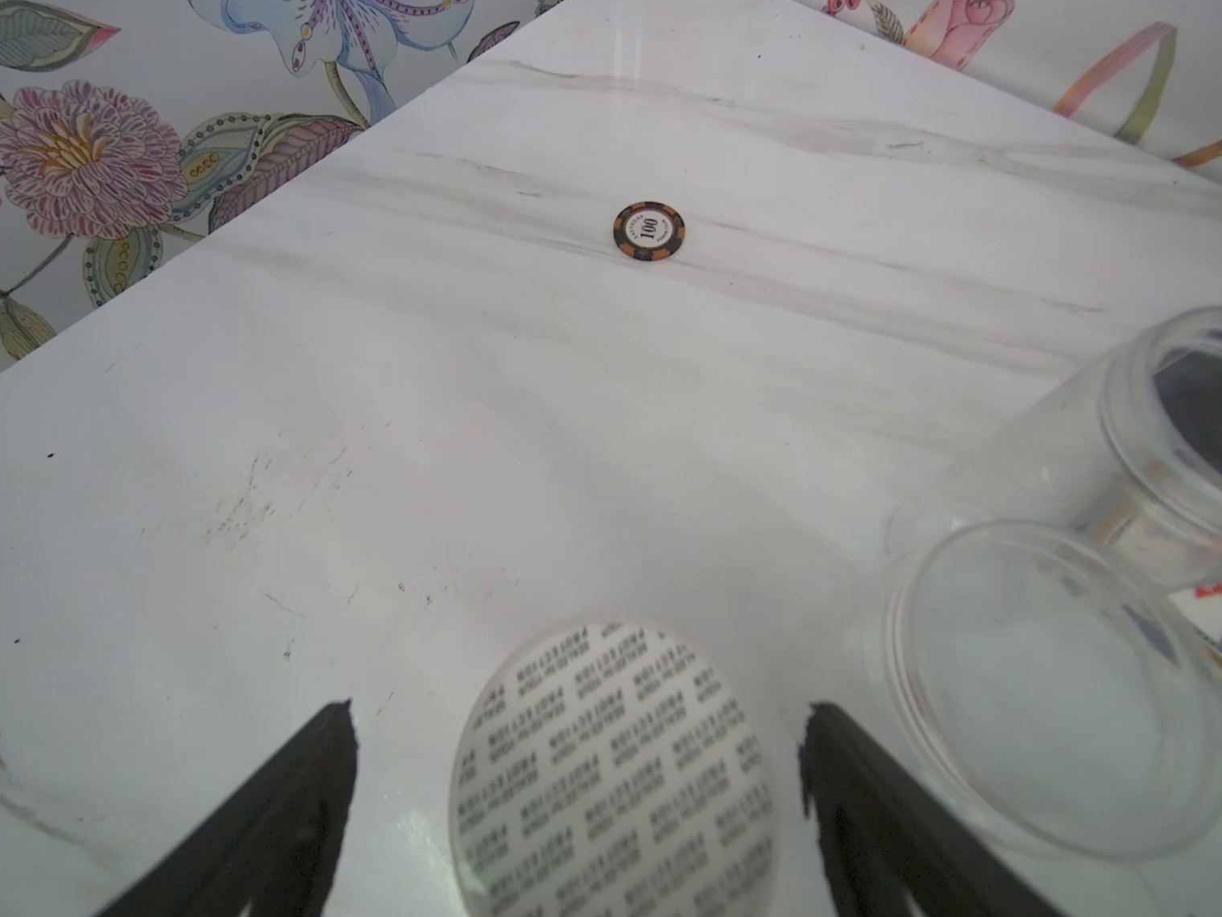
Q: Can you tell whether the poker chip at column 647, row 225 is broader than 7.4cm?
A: No.
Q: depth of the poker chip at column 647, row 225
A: 30.2cm.
